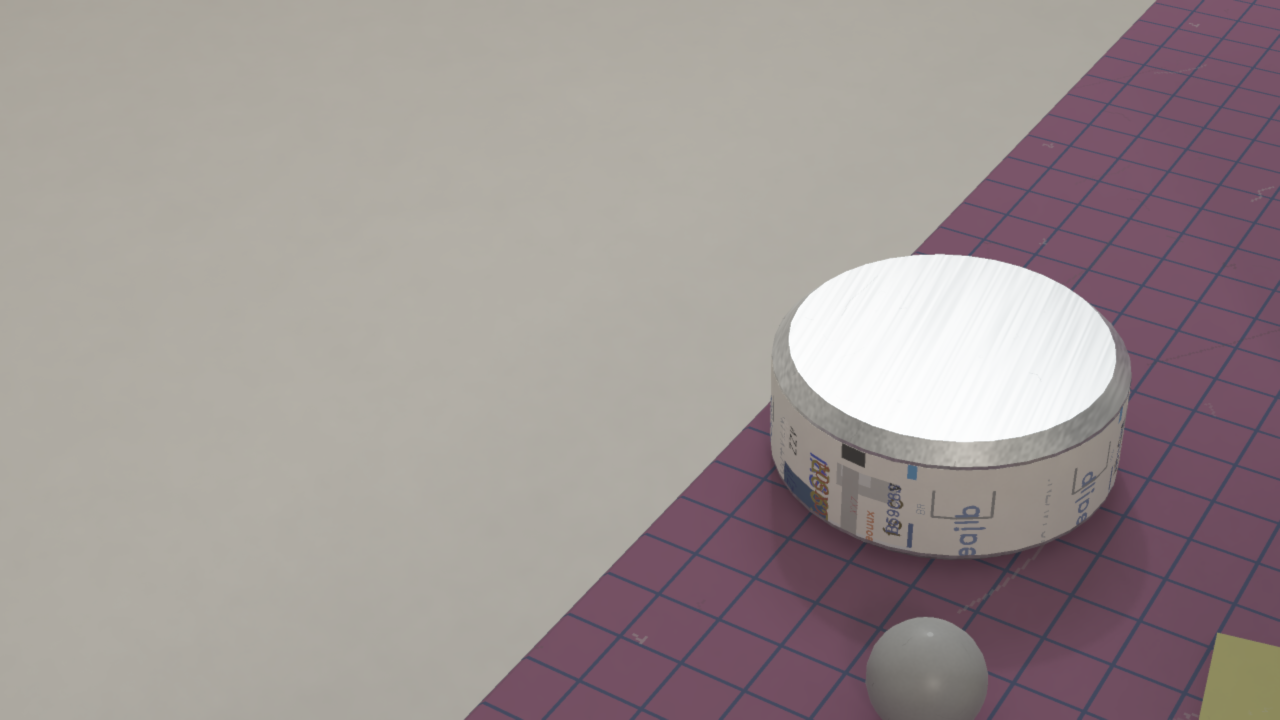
3D dist the spot at (123, 254) to the can seen at (948, 406) (feet) = 4.8
farther from camera (the spot at (123, 254) vs the can seen at (948, 406)) = spot at (123, 254)
range to the ball seen at (926, 672) (feet) = 1.2
the spot at (555, 144) depth (from camera) (feet) = 6.3
